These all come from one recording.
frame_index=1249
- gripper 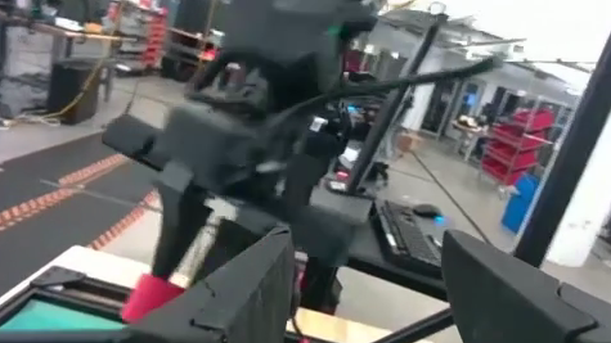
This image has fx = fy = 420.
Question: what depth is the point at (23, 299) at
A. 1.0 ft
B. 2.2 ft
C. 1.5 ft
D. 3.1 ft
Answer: B. 2.2 ft

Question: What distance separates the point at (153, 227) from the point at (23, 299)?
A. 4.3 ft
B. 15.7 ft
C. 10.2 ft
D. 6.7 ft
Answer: D. 6.7 ft

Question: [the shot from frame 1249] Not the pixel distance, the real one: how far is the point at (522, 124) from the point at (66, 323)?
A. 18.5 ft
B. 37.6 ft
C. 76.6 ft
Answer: A. 18.5 ft

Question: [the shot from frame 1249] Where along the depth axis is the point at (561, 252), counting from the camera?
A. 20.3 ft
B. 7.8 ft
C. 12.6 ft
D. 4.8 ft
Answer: C. 12.6 ft

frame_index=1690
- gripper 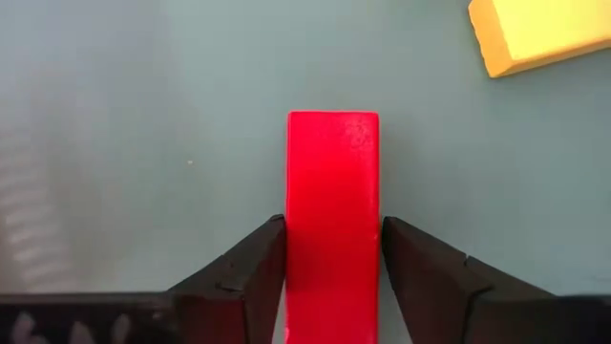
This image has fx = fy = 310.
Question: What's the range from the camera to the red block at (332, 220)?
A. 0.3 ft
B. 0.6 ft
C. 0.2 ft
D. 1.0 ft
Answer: A. 0.3 ft

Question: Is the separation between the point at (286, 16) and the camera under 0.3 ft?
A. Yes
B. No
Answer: B. No

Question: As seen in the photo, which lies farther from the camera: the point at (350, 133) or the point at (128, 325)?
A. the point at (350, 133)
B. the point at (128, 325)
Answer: A. the point at (350, 133)

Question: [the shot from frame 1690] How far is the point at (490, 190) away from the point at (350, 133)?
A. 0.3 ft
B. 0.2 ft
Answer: B. 0.2 ft

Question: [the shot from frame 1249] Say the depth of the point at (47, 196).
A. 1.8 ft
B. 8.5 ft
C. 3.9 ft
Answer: B. 8.5 ft

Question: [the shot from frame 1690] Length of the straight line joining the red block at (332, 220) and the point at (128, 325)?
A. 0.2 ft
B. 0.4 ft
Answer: A. 0.2 ft

